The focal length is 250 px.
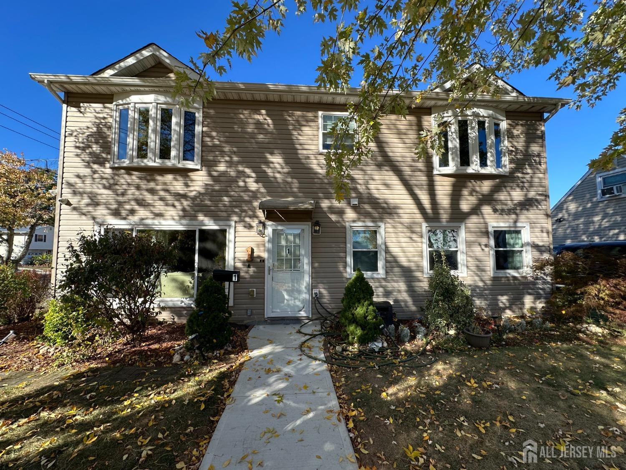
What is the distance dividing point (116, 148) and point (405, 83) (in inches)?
256

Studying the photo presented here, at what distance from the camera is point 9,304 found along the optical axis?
17.7 ft

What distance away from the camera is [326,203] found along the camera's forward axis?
630 cm

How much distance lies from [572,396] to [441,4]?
504 cm

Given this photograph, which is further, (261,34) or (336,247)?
(336,247)

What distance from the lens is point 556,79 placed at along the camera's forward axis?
764 centimetres

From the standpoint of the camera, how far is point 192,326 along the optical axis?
430cm

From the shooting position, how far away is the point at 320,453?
7.60 feet

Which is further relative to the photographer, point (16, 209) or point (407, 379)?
point (16, 209)

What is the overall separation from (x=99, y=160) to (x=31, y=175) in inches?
450

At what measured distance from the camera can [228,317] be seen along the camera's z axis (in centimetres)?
458

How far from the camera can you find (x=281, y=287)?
6102 mm

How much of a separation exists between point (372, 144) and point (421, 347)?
4.92 metres

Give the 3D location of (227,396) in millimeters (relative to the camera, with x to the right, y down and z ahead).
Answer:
(-1108, 2080, 3227)

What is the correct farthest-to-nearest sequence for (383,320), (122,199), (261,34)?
1. (122,199)
2. (383,320)
3. (261,34)

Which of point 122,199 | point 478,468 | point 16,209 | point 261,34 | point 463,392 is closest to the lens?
point 478,468

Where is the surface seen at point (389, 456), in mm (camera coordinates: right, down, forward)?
(704, 2048, 2309)

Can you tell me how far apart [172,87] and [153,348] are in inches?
226

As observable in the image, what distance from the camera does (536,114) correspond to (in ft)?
23.1

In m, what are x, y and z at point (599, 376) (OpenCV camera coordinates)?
(4.41, 2.17, 3.84)

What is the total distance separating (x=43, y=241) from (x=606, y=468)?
40901mm

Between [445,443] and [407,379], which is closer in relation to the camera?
[445,443]

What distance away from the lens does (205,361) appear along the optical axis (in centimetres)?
412
